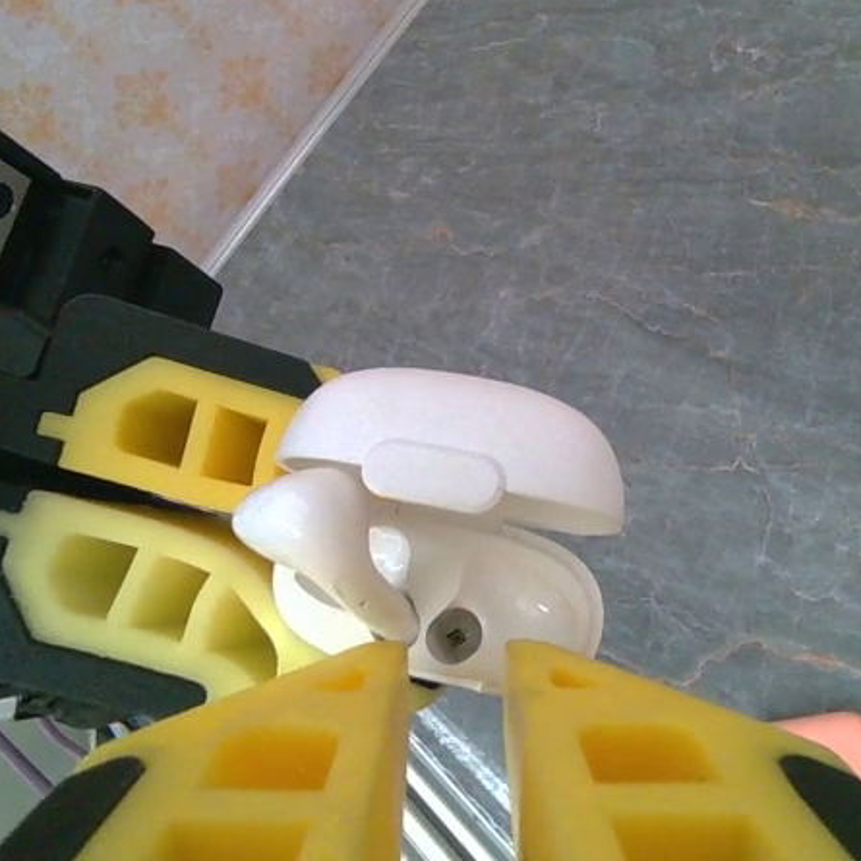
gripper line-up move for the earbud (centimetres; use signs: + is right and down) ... -1.7, -2.1
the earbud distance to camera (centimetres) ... 8.6
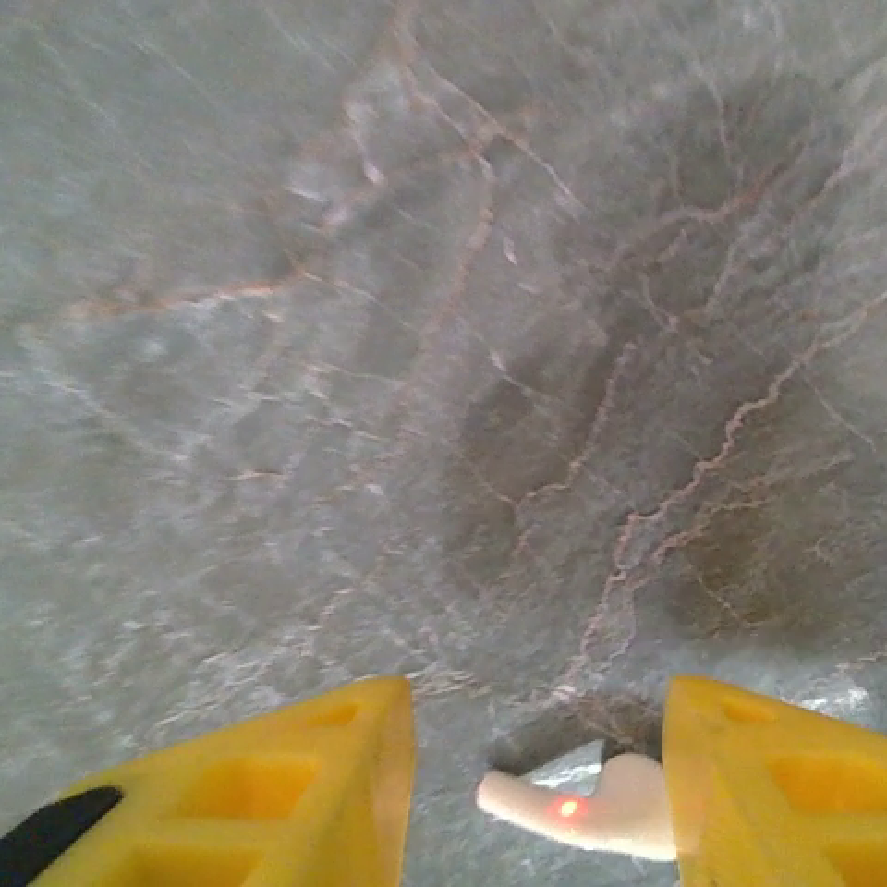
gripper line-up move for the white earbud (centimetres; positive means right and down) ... 1.3, 2.2
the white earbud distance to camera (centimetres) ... 10.4
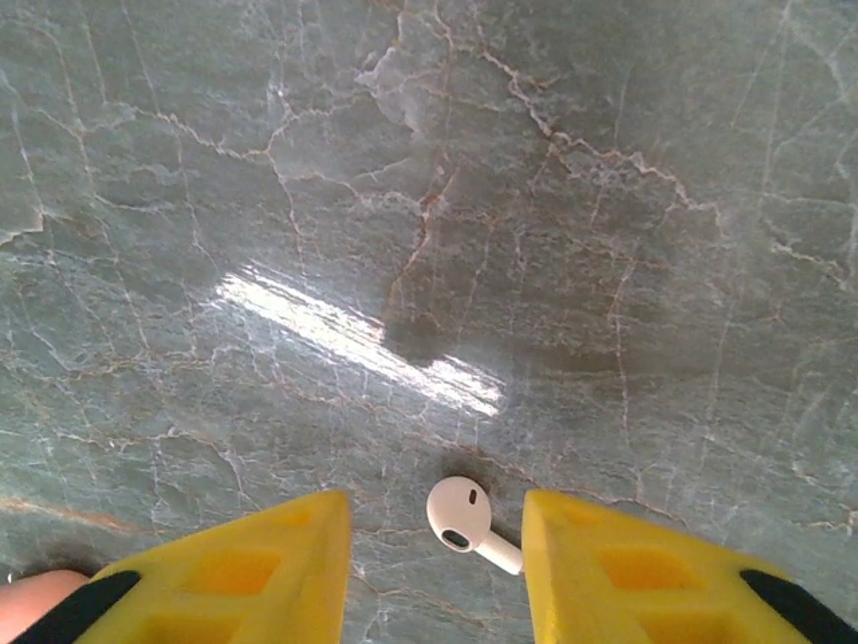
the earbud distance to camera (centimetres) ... 11.9
